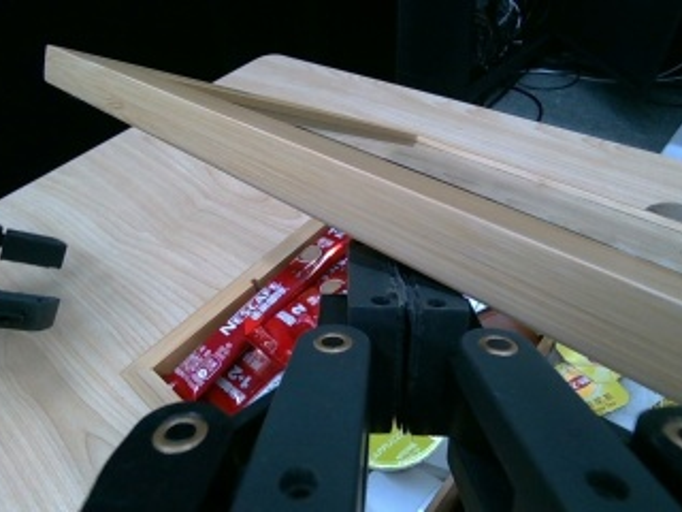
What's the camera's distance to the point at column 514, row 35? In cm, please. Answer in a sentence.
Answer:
Looking through the camera, the point at column 514, row 35 is about 166.8cm away.
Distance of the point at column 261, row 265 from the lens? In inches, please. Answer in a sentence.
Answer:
Measured from the camera, the point at column 261, row 265 is 10.4in away.
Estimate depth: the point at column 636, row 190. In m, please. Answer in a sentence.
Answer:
Measured from the camera, the point at column 636, row 190 is 0.373m away.
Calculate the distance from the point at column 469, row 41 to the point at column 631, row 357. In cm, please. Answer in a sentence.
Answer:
The Euclidean distance from the point at column 469, row 41 to the point at column 631, row 357 measures 162.6cm.
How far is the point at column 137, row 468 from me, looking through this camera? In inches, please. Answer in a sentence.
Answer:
The camera is separated from the point at column 137, row 468 by 2.0in.
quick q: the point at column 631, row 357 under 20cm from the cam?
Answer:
Yes.
